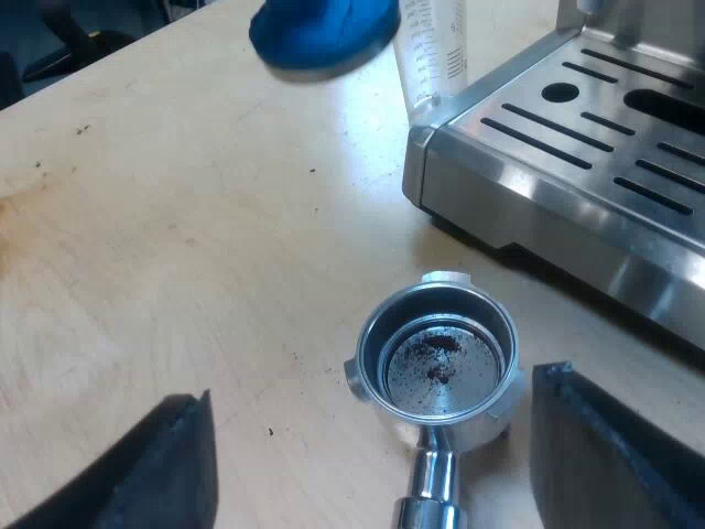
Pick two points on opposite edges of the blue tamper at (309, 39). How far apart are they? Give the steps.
Real size: about 4.6 cm
Edges: (250, 39), (391, 39)
Size in the image = 391 - 250 = 141 px
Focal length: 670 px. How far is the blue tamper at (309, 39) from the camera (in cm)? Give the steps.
Depth = focal length * real size / size in the image = 670 * 4.6 / 141 = 21.9 cm
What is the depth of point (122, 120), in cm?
52.9
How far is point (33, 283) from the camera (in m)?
0.412
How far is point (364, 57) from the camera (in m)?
0.211
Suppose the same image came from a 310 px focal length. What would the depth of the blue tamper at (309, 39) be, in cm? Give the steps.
Depth = focal length * real size / size in the image = 310 * 4.6 / 141 = 10.1 cm
